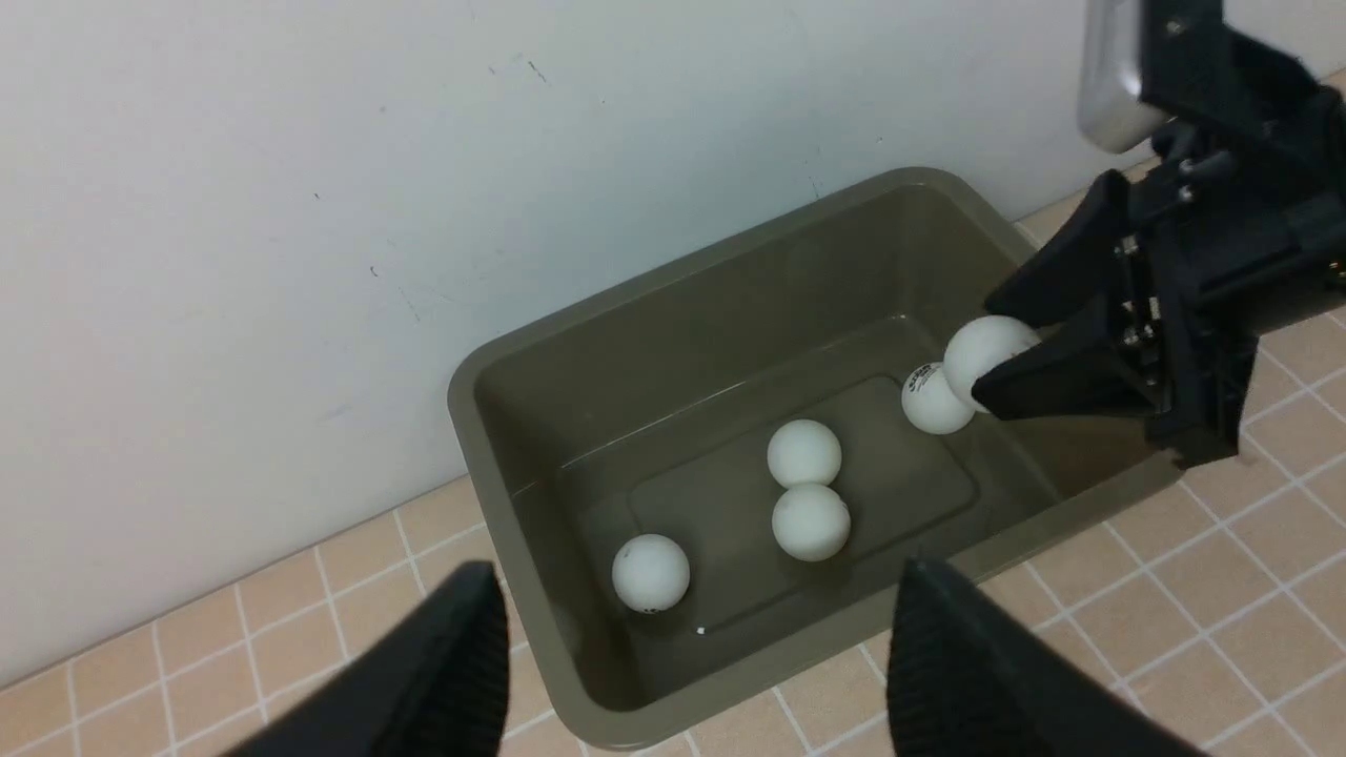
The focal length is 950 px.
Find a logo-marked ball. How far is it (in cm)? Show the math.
Location: (931, 400)
Opposite edges: (912, 372), (954, 432)
Apparent size = √((954 - 912)² + (432 - 372)²) = 73 px
Physical size ≈ 4.0 cm
Depth = focal length × physical size / apparent size = 950 × 4.0 / 73 = 52.1 cm
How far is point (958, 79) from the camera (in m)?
0.511
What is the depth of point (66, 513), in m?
0.459
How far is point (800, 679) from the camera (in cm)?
47.2
